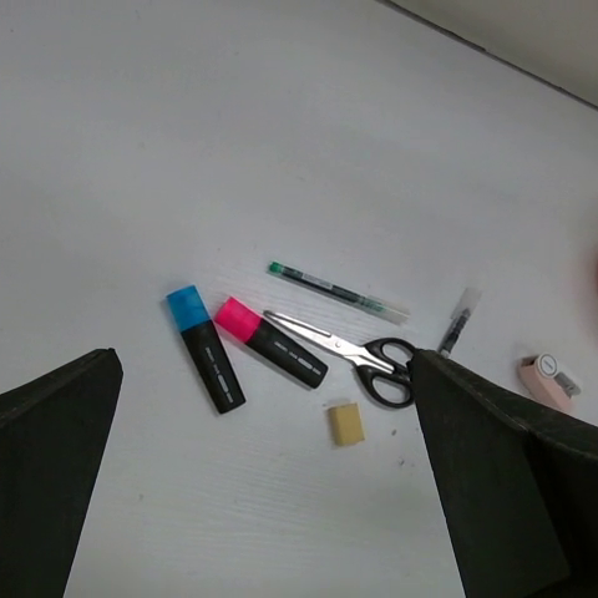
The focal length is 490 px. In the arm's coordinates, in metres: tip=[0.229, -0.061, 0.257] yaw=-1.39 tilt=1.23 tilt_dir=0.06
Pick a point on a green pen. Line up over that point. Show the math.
Green pen: pixel (368, 304)
Going straight down, the gripper lands at: (173, 423)
Offset right in the picture: about 0.171 m
Offset up in the picture: about 0.112 m
Picture right, in the arm's axes = (cos(yaw), sin(yaw)) = (cos(-1.39), sin(-1.39)) = (0.180, -0.984)
Picture up, in the arm's axes = (-sin(yaw), cos(yaw)) = (0.984, 0.180)
Move = offset right * picture right + offset up * picture up = 0.171 * (0.180, -0.984) + 0.112 * (0.984, 0.180) = (0.141, -0.148) m
New position = tip + move = (0.229, -0.061) + (0.141, -0.148) = (0.370, -0.209) m
Distance to move = sqrt(0.141^2 + (-0.148)^2) = 0.204 m
Lined up before moving (within 0.02 m)? 0.204 >= 0.02, so no
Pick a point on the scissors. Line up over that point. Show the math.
Scissors: pixel (370, 360)
Going straight down, the gripper lands at: (173, 423)
Offset right in the picture: about 0.169 m
Offset up in the picture: about 0.059 m
Picture right, in the arm's axes = (cos(yaw), sin(yaw)) = (cos(-1.39), sin(-1.39)) = (0.180, -0.984)
Picture up, in the arm's axes = (-sin(yaw), cos(yaw)) = (0.984, 0.180)
Move = offset right * picture right + offset up * picture up = 0.169 * (0.180, -0.984) + 0.059 * (0.984, 0.180) = (0.088, -0.156) m
New position = tip + move = (0.229, -0.061) + (0.088, -0.156) = (0.317, -0.217) m
Distance to move = sqrt(0.088^2 + (-0.156)^2) = 0.179 m
Lined up before moving (within 0.02 m)? 0.179 >= 0.02, so no
